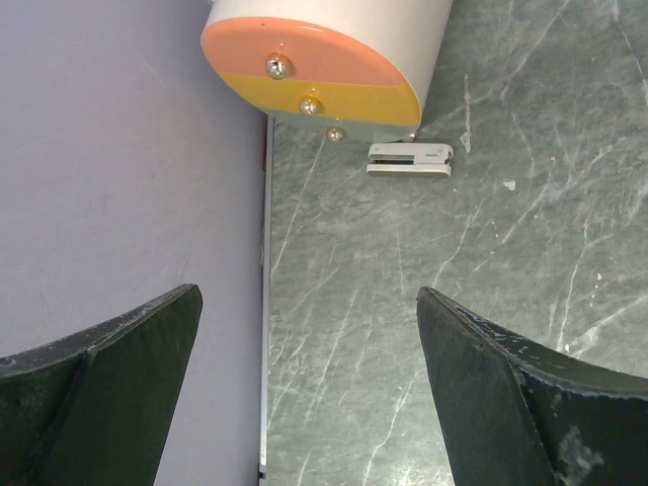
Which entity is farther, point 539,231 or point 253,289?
point 253,289

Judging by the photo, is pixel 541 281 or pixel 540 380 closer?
pixel 540 380

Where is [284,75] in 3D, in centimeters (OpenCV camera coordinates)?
(-3.6, -15.6, 36.3)

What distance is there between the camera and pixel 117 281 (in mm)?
379

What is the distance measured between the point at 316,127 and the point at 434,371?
44.0 cm

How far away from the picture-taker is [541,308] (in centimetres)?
43.7

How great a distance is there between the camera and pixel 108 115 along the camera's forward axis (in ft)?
1.25

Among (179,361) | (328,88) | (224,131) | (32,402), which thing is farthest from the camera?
(224,131)

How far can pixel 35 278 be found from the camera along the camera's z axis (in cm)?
31.0

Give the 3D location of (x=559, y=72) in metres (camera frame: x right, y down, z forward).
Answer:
(0.279, -0.205, 0.463)

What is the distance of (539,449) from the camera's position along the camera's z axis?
0.07m

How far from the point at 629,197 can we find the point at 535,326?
0.17 metres

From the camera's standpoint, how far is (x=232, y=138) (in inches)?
22.26

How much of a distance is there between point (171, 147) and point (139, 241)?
0.12 meters

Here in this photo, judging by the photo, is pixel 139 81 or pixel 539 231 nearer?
pixel 139 81

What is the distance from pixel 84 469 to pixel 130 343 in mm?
29

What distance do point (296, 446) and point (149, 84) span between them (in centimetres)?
47.9

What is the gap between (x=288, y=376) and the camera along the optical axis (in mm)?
544

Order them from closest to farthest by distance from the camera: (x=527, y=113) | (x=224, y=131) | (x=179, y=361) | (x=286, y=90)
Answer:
1. (x=179, y=361)
2. (x=286, y=90)
3. (x=527, y=113)
4. (x=224, y=131)

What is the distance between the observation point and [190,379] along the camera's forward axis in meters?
0.46

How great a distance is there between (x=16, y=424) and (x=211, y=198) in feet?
1.53

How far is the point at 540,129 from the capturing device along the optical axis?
18.22 inches

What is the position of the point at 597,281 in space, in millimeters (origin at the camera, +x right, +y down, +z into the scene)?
(294, 39, 419)
